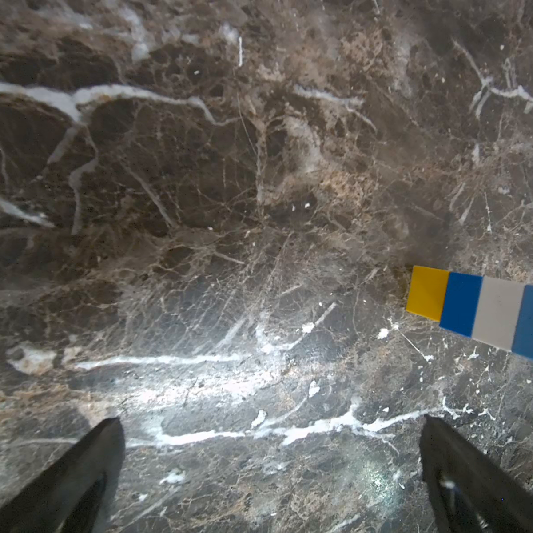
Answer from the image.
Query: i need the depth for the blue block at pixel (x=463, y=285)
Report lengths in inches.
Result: Estimated at 6.7 in.
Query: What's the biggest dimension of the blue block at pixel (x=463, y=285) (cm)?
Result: I'd say 3.1 cm.
